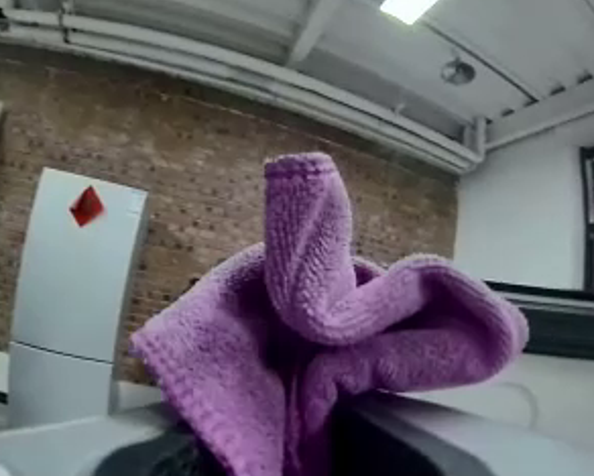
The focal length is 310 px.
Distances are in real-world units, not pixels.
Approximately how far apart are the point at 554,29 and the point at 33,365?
308.6 cm

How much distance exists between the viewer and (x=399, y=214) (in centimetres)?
235.6

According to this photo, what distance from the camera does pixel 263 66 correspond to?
1678 millimetres

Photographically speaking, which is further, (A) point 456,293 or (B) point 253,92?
(B) point 253,92

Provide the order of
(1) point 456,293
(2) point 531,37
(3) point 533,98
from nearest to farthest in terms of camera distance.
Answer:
1. (1) point 456,293
2. (2) point 531,37
3. (3) point 533,98

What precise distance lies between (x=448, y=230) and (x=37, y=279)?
284.8 centimetres

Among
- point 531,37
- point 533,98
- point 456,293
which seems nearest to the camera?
point 456,293

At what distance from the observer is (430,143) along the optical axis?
7.036 ft

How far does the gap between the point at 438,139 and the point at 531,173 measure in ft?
2.557

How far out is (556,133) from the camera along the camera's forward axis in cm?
173.8

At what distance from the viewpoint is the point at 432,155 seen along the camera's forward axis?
226.4 centimetres

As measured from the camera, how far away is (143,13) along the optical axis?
5.429 ft

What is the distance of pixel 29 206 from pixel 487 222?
3327mm

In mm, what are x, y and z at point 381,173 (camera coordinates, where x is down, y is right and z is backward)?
(-507, 666, -2331)

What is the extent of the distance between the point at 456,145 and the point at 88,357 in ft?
8.684

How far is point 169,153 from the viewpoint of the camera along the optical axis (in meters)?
1.850

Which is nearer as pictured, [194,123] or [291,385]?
[291,385]

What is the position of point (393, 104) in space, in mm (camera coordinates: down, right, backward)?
(-1009, 730, -2143)

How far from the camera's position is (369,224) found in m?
2.262

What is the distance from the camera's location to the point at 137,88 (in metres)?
1.797

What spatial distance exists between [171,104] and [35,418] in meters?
1.946

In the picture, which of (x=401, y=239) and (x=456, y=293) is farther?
(x=401, y=239)

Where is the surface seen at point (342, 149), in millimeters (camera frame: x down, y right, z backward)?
(-670, 346, -2241)
